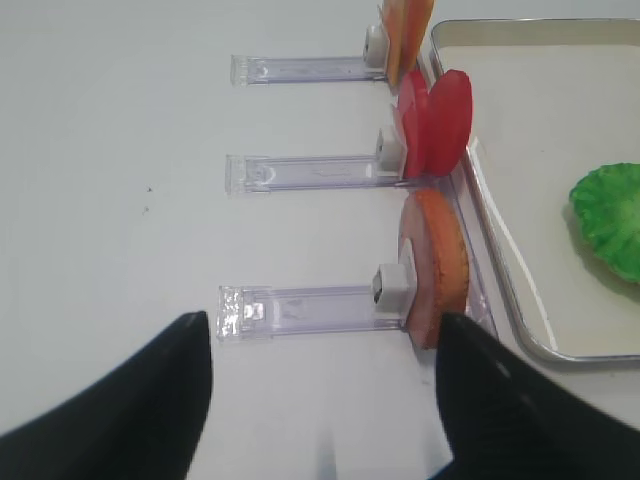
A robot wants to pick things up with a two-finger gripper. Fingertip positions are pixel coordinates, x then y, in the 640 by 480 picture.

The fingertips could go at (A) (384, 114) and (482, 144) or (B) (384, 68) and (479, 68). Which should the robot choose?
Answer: A

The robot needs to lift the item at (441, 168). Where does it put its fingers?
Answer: [[384, 111], [481, 131]]

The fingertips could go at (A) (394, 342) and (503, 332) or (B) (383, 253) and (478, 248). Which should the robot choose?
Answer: B

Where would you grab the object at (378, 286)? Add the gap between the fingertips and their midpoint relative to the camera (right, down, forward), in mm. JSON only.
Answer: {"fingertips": [[384, 239], [486, 281]], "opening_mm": 63, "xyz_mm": [67, 25, 290]}

